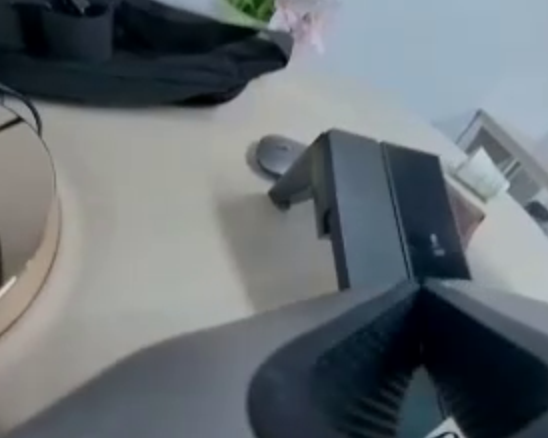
closest to cam between the surface at 471,121 and the surface at 379,7?
surface at 379,7

how far past the surface at 285,115 is the surface at 547,95, depth-wise
Answer in meters. Just the number.
0.943

which is deeper the surface at 483,133 or the point near 389,211
surface at 483,133

The surface at 145,51 closer than 0.5 metres to the lens?
Yes

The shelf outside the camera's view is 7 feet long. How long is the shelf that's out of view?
7 feet.

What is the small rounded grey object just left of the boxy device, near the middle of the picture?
A computer mouse.

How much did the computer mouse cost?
The photo can't tell.

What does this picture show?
A gripper reaches over a pale table holding a dark, boxy device, a computer mouse, a black bag-like item and a round mirror-like object.

